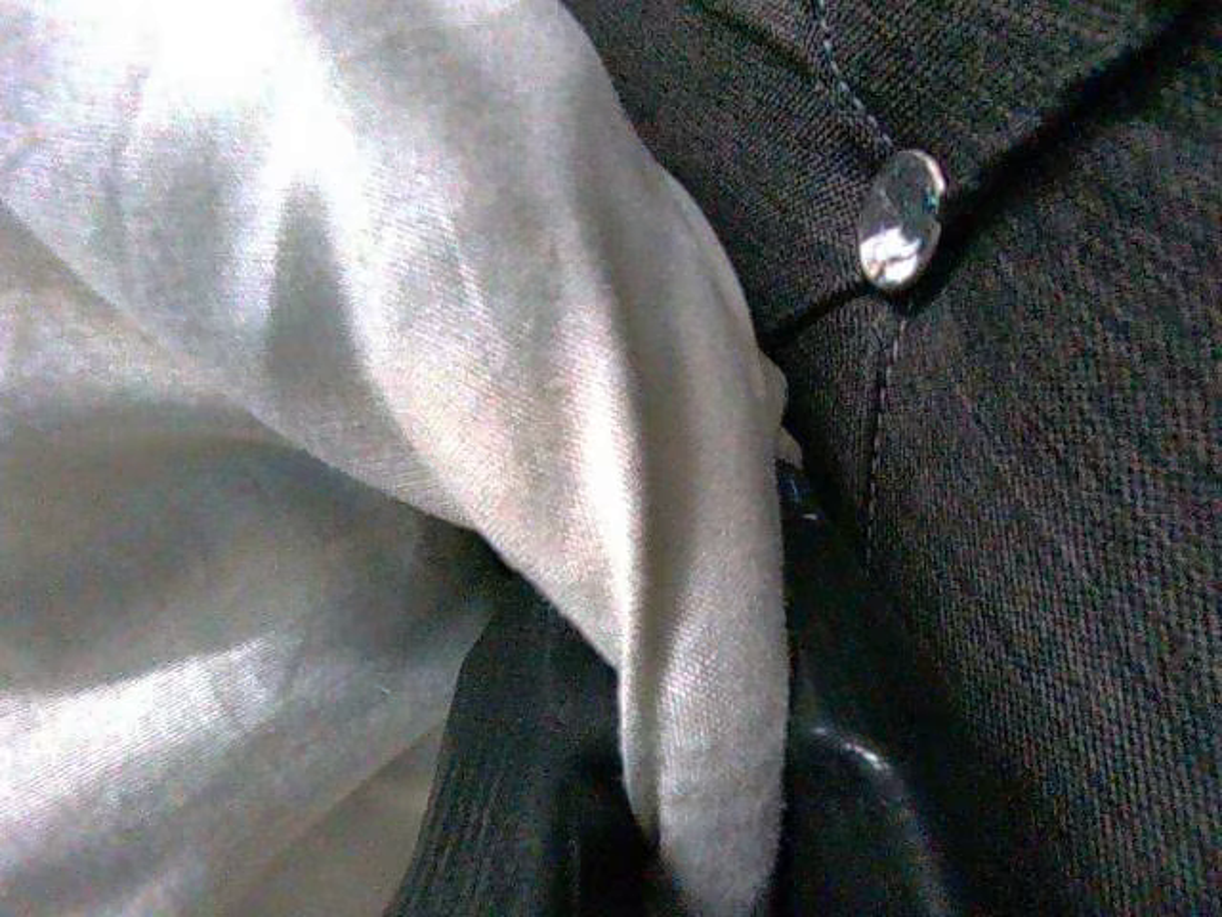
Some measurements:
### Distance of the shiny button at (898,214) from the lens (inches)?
3.0 in

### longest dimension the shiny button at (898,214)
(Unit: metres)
0.014 m

